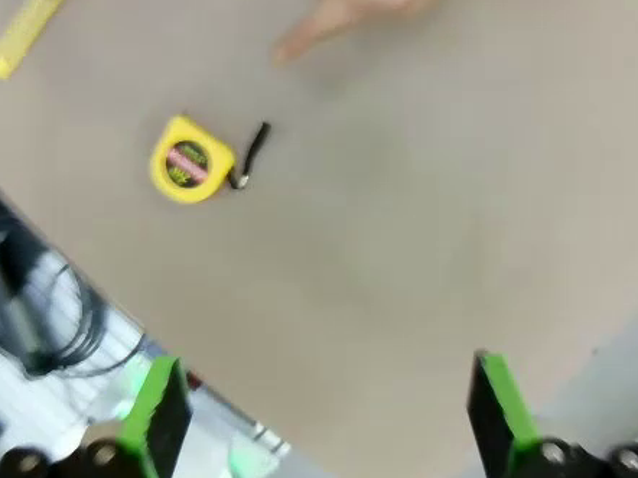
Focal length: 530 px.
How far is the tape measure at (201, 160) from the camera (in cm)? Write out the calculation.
Real size ≈ 8.1 cm
Edges: (152, 156), (251, 165)
Apparent size = √((251 - 152)² + (165 - 156)²) = 99 px
Distance = focal length × real size / apparent size = 530 × 8.1 / 99 = 43.4 cm
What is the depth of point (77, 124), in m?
0.42
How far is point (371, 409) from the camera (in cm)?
46.8
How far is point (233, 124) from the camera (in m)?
0.42
